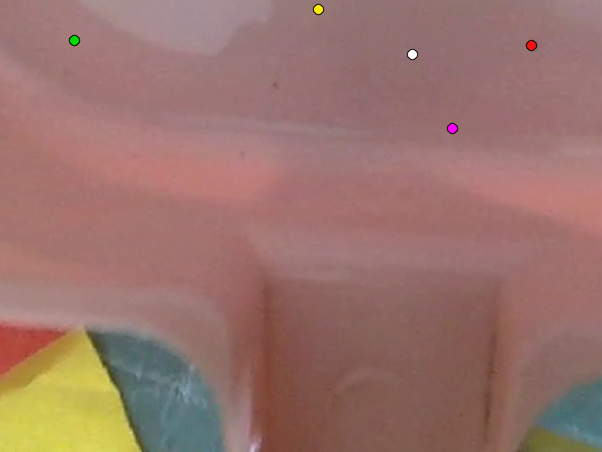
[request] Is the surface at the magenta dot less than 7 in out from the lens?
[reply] yes
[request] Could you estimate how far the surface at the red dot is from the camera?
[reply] 3.1 in
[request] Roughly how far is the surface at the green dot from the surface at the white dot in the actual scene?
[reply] 1.6 in
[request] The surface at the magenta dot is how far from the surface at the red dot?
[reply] 0.5 in
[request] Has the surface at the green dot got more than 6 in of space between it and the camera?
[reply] no
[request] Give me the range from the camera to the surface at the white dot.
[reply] 3.2 in
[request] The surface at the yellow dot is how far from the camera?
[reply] 3.2 in
